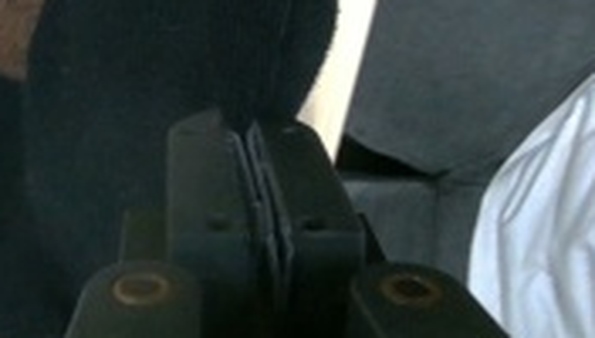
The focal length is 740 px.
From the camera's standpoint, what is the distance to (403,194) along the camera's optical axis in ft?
1.96

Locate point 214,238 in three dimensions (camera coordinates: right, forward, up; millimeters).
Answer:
(-9, 81, -8)

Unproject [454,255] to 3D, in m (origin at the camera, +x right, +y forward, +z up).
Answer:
(0.109, 0.561, -0.061)

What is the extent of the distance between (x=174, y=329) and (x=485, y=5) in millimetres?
506

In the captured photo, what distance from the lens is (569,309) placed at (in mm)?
517

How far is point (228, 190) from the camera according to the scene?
0.298ft

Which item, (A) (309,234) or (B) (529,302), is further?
(B) (529,302)

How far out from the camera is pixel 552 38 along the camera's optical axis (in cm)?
54.1

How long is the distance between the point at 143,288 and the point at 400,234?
51.2 cm

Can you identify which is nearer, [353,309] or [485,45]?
[353,309]

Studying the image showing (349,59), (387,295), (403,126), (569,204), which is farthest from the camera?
(403,126)

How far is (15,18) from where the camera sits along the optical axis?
30.6 cm

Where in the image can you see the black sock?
(126, 76)

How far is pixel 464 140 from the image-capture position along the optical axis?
1.856ft

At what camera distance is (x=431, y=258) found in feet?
1.86

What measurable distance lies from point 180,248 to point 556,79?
1.653 feet

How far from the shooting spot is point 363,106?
56.1 cm
